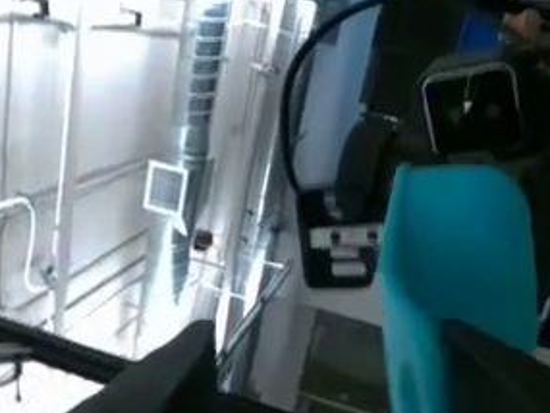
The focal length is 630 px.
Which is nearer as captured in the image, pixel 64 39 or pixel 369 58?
pixel 64 39

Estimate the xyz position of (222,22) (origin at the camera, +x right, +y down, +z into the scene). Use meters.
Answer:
(-0.348, -1.214, 4.194)

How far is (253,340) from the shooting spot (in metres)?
5.243

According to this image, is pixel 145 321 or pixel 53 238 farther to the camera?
pixel 145 321

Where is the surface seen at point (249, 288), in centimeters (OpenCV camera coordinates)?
(-21.5, 69.4, 524.9)

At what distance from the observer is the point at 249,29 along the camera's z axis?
4.576m

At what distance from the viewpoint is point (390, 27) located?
4733 millimetres

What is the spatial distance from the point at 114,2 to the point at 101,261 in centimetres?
158.5

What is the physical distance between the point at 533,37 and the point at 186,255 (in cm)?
295.9

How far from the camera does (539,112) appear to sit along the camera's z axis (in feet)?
0.943

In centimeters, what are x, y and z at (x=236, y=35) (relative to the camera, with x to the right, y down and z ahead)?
(-27.3, -118.7, 442.7)

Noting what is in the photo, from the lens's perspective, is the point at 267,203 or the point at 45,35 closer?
the point at 45,35

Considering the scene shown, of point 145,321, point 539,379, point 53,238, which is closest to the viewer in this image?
point 539,379

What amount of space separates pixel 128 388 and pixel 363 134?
0.333m

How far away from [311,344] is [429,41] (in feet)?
8.226

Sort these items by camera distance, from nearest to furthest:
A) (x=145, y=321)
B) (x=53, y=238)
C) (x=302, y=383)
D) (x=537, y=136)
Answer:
(x=537, y=136)
(x=53, y=238)
(x=145, y=321)
(x=302, y=383)

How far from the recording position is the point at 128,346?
4.611 metres

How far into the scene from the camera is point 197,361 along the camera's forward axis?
0.085 metres

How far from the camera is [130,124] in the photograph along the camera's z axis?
3964mm

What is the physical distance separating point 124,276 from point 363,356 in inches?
78.06

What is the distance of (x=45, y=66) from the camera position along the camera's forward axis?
308.3 centimetres

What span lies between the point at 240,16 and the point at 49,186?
1869 mm

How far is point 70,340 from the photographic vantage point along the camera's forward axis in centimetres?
79.0
